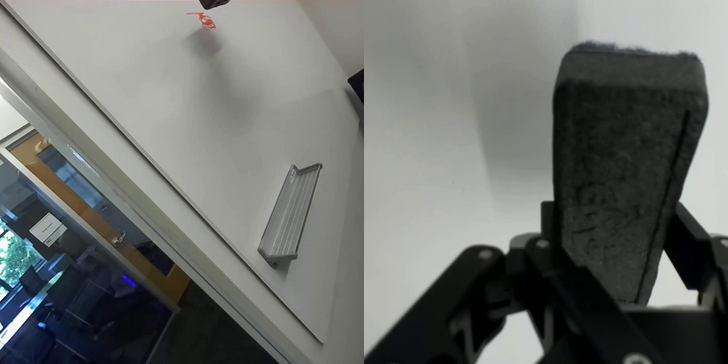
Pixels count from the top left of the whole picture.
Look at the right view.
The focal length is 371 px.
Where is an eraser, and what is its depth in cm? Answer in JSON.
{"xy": [628, 152], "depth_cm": 13.3}
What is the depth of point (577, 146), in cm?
13.4
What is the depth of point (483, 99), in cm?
25.4
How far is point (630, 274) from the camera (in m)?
0.163
